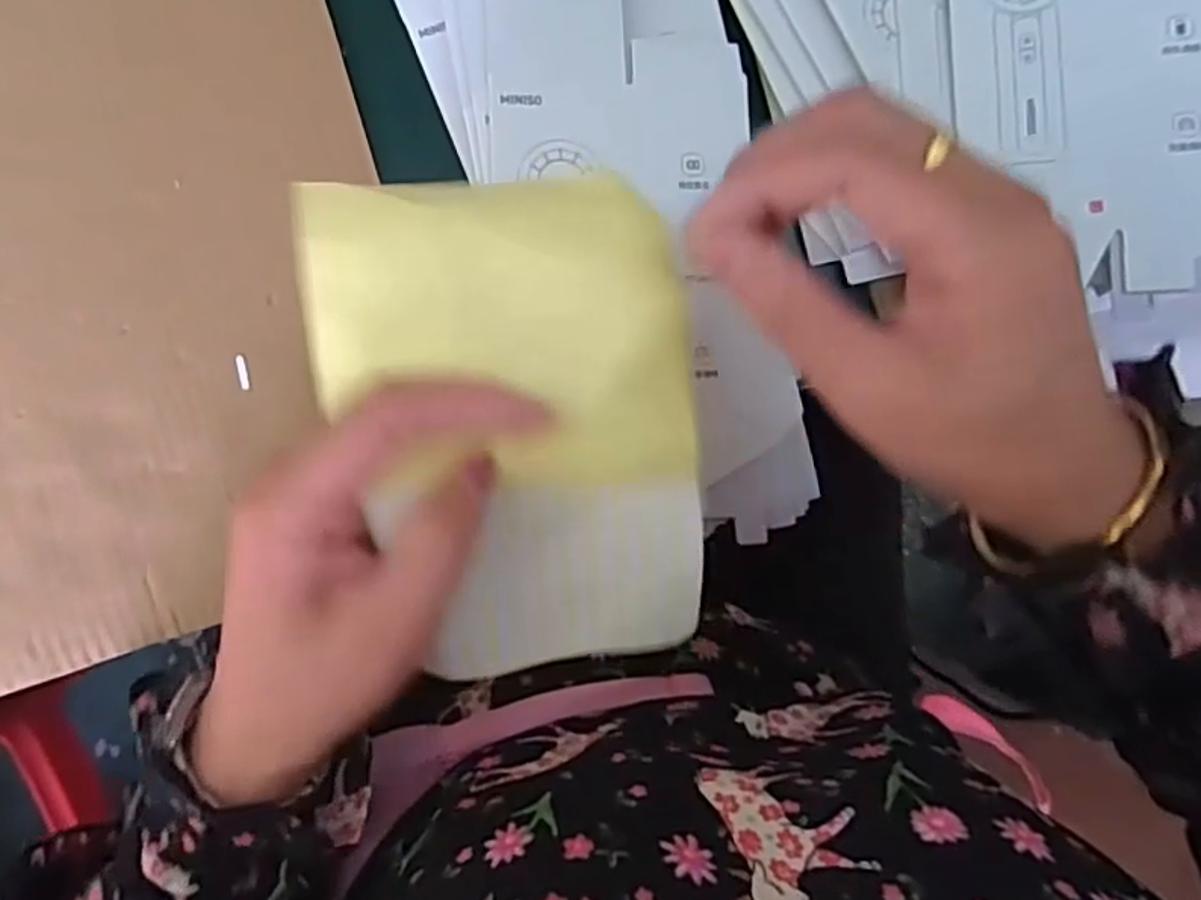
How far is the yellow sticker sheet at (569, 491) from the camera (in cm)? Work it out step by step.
Opposite edges: (492, 184), (492, 680)
Real span ≈ 15.3 cm
Apparent span = 680 - 184 = 496 px
Focal length ≈ 850 px
Distance from the camera = focal length * real span / apparent span = 850 * 15.3 / 496 = 26.2 cm
